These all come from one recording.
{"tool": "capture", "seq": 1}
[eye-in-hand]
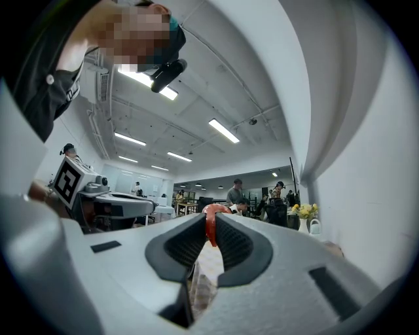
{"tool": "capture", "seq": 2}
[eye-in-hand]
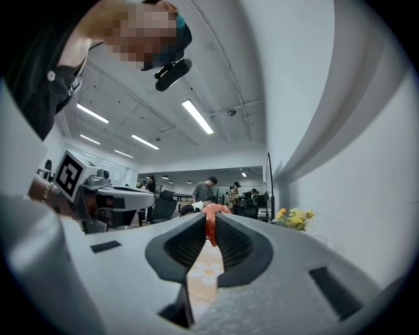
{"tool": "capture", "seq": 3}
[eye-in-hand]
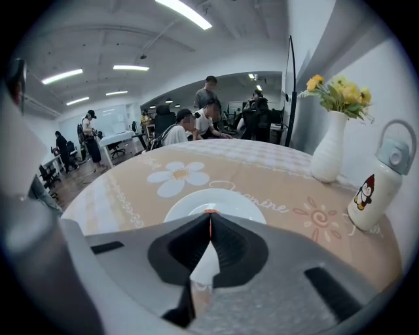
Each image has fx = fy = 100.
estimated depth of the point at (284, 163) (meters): 0.3
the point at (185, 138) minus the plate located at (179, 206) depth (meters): 0.7
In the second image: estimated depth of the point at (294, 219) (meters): 0.4
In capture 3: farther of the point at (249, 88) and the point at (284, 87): point at (249, 88)
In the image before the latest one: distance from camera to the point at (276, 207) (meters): 2.2
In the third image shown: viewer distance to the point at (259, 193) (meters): 0.2
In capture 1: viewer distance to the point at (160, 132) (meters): 3.8
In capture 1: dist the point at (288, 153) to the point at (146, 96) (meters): 4.5
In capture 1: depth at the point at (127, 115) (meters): 2.8
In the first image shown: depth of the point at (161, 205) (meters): 2.8
